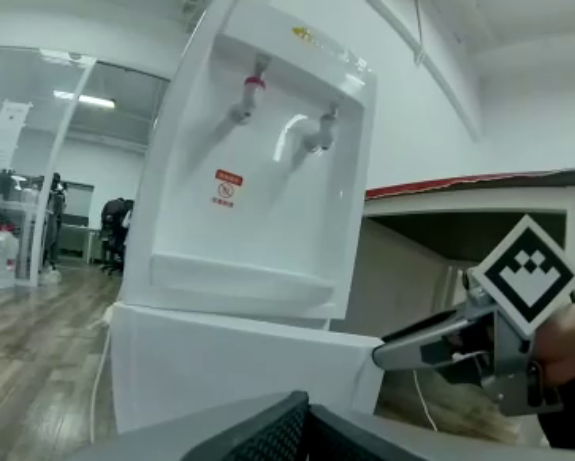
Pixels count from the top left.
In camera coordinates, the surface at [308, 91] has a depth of 0.36 m.
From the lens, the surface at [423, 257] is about 1.36 m away.
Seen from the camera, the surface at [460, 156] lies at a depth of 1.83 m.
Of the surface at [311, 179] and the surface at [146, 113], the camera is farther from the surface at [146, 113].
